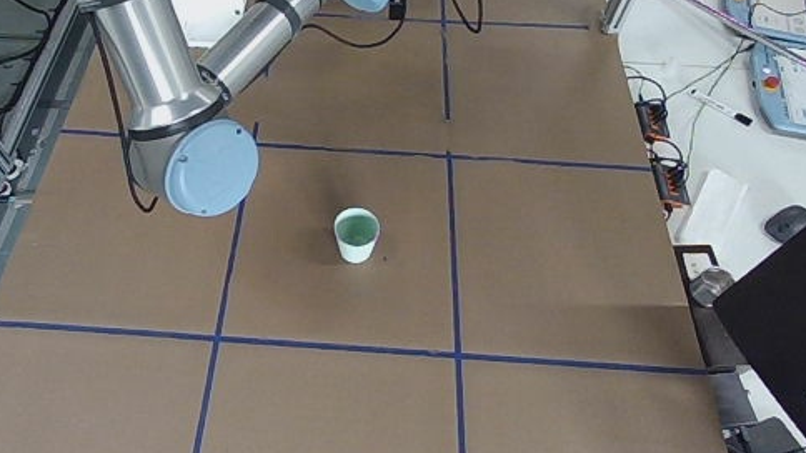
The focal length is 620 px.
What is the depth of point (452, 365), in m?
1.00
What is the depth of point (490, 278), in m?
1.09
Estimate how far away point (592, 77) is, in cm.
136.1
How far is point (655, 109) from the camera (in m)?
1.37
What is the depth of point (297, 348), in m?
1.01
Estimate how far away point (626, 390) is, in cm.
97.5
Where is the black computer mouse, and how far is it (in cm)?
(788, 220), 122.9 cm
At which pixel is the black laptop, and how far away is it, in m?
(800, 322), 0.830 m
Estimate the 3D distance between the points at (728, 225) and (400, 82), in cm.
73.4
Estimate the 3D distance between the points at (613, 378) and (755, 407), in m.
0.29
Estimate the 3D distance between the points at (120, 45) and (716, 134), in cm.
133.2
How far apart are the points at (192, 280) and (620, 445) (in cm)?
73.3
